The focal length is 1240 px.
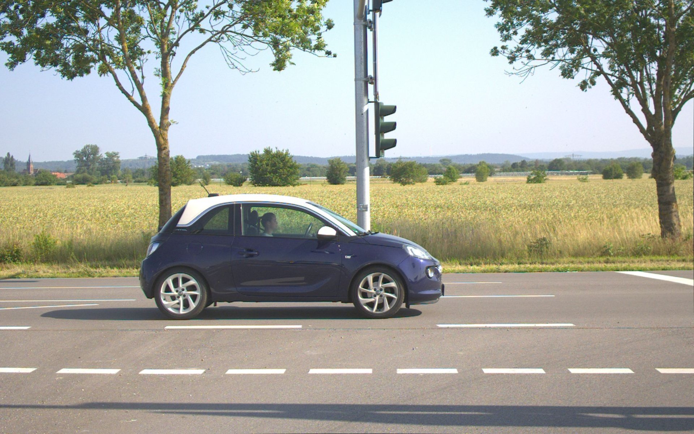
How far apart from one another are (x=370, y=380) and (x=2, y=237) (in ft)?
86.1

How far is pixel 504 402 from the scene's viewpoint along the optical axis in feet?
28.5

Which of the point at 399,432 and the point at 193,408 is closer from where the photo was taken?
the point at 399,432

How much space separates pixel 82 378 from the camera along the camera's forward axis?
995 centimetres

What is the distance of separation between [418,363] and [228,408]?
2621mm

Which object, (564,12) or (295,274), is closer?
(295,274)

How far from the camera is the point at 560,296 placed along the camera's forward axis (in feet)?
58.2

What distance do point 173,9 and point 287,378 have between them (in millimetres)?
25606

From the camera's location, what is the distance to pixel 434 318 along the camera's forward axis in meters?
14.7

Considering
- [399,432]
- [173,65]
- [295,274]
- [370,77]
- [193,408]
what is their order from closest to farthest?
1. [399,432]
2. [193,408]
3. [295,274]
4. [370,77]
5. [173,65]

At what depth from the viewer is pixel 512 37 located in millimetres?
35915

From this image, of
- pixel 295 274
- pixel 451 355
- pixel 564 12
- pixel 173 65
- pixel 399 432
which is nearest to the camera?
pixel 399 432

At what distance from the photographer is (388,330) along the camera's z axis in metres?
13.4

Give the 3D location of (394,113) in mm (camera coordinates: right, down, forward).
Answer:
(1037, -2042, 25703)

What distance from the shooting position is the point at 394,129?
2570 centimetres

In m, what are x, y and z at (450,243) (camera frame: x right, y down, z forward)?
(2.95, 0.86, 34.42)

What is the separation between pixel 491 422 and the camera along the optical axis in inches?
313

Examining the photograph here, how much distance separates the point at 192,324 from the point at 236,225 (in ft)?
5.99

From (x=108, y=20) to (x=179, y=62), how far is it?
129 inches

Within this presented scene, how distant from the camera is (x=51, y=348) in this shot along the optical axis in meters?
11.7

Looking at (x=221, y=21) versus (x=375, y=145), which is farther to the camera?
(x=221, y=21)

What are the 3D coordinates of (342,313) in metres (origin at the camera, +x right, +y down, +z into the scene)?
(-0.03, 1.17, 14.49)

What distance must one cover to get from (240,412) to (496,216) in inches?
1309
